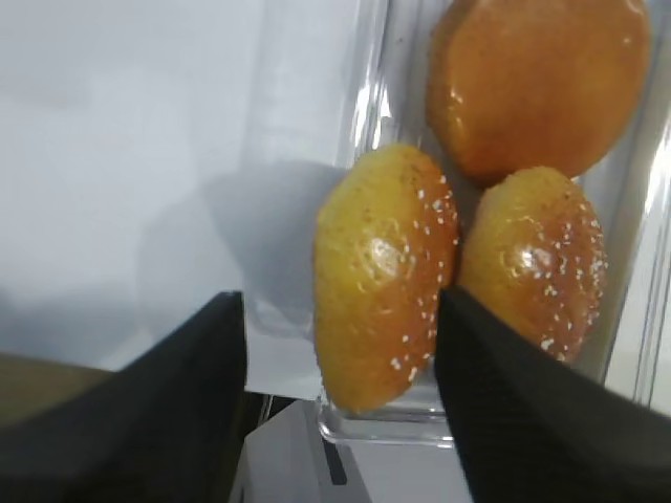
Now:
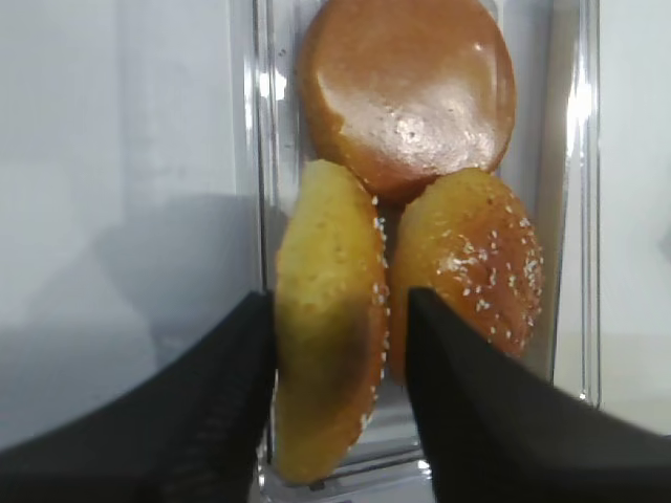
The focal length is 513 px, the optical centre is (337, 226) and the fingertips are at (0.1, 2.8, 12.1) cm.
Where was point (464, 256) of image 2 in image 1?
[539, 241]
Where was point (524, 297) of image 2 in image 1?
[588, 294]
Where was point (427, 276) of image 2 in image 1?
[500, 255]
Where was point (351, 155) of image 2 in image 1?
[457, 134]
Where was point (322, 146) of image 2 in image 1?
[435, 118]
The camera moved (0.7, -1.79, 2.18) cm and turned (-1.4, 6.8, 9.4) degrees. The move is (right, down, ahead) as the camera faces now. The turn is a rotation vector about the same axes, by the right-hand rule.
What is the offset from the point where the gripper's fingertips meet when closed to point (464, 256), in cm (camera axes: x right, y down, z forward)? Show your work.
In image 1: (539, 241)
Lens distortion: small
With the camera's turn undone = (539, 241) rotated by (1.4, -6.8, -9.4) degrees = (471, 201)
Disparity in y = 201 - 256 = -55 px
Pixels from centre = 201 - 226 = -25 px
Depth = (focal length × move down - pixels from centre × move ahead) / disparity = (513 × (-1.79) - (-25) × 2.18) / (-55) = (-918.27 - (-54.5)) / (-55) = -863.77 / (-55) = 15.7 cm
Right of the camera = (x - centre x) × depth / focal length = (464 - 337) × 15.7 / 513 = 3.9 cm
Down from the camera = (y - centre y) × depth / focal length = (256 - 226) × 15.7 / 513 = 0.9 cm
From the fingertips = (right, down, depth) - fingertips = (3.9, 0.9, 15.7) - (0.1, 2.8, 12.1) = (3.8, -1.9, 3.6) cm
Is that point where the fingertips would close? no
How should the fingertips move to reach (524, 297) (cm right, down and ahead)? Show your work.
In image 1: (588, 294)
Lens distortion: small
With the camera's turn undone = (588, 294) rotated by (1.4, -6.8, -9.4) degrees = (522, 243)
Disparity in y = 243 - 297 = -54 px
Pixels from centre = 243 - 226 = 17 px
Depth = (focal length × move down - pixels from centre × move ahead) / disparity = (513 × (-1.79) - 17 × 2.18) / (-54) = (-918.27 - 37.06) / (-54) = -955.33 / (-54) = 17.7 cm
Right of the camera = (x - centre x) × depth / focal length = (524 - 337) × 17.7 / 513 = 6.5 cm
Down from the camera = (y - centre y) × depth / focal length = (297 - 226) × 17.7 / 513 = 2.4 cm
From the fingertips = (right, down, depth) - fingertips = (6.5, 2.4, 17.7) - (0.1, 2.8, 12.1) = (6.4, -0.4, 5.6) cm
Is that point where the fingertips would close? no
